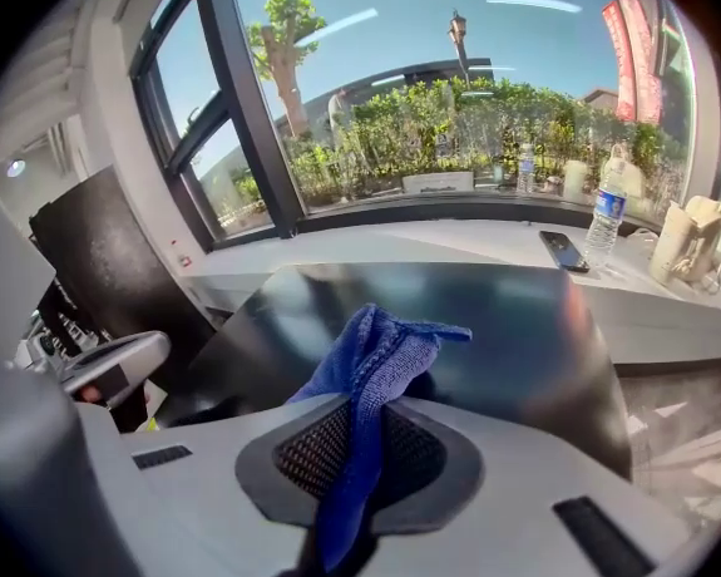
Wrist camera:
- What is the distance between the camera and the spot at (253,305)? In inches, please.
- 10 inches
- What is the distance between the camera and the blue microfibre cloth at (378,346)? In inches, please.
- 4 inches
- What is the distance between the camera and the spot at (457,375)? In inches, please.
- 5 inches
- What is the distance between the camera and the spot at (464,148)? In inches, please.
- 19 inches
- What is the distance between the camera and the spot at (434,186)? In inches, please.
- 23 inches
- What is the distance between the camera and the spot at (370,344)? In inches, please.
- 4 inches
